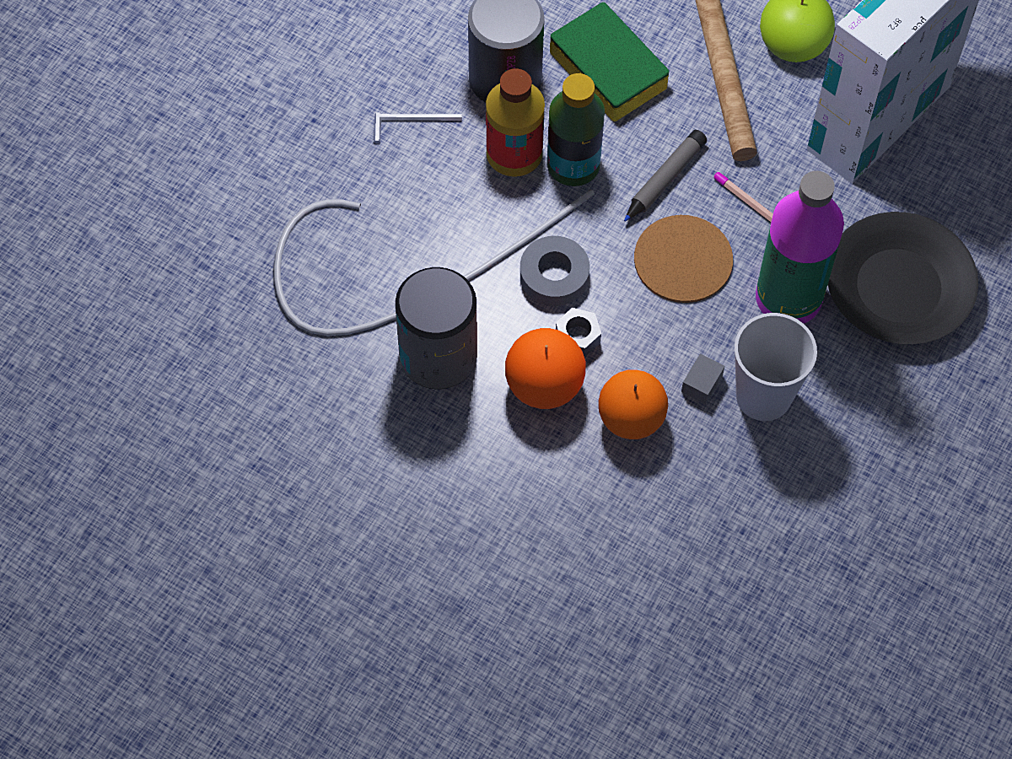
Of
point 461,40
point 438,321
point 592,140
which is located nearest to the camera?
point 438,321

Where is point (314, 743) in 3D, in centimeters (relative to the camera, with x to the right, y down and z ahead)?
(-16.6, 31.6, 188.7)

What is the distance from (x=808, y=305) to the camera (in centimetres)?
204.3

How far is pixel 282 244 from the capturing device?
210.4cm

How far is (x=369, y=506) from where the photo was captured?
198.8cm

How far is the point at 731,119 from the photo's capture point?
2151 millimetres

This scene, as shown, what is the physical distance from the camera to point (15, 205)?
2.13 metres

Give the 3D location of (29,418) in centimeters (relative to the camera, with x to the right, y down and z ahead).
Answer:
(-44.4, 3.7, 202.5)

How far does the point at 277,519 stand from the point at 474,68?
498mm

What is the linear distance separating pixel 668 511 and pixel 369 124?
50.7 centimetres

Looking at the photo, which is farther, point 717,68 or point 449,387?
point 717,68

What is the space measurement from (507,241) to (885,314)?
1.216 ft

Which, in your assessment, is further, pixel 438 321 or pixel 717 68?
pixel 717 68

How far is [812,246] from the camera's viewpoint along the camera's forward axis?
194.5 centimetres

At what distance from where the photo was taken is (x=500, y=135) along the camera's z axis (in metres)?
2.09

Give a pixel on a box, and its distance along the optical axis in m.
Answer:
(885, 77), 1.986 m

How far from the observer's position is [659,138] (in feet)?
7.11

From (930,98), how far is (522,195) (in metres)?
0.42
